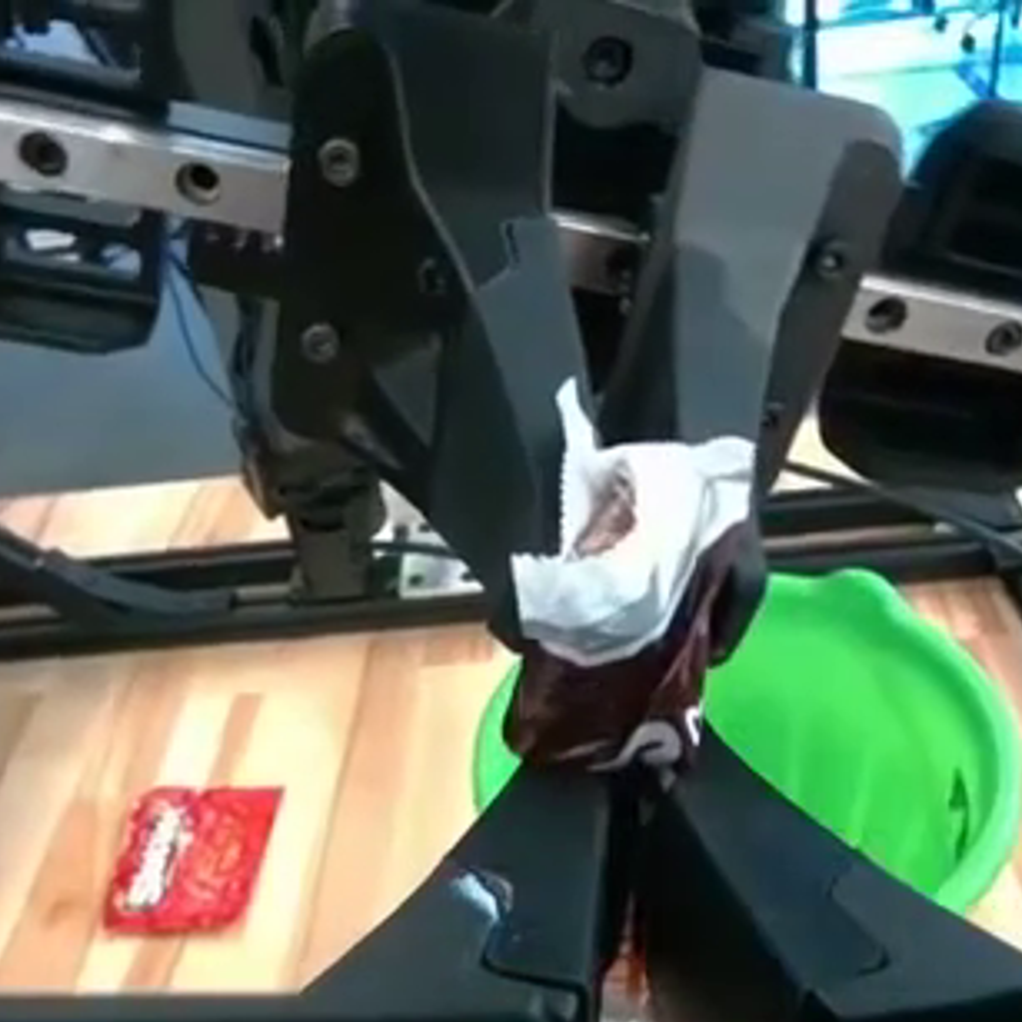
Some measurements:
Considering the location of the bright red squarish packet seen at x=194, y=830, what displacement along the camera's left/right, up/down and forward/back would the dark brown-red candy bar seen at x=600, y=717 need to reach it? In mm, please.
168 mm left / 104 mm down / 422 mm forward
Is the width of the bright red squarish packet seen at x=194, y=830 smaller than 100 mm? (Y/N)
Y
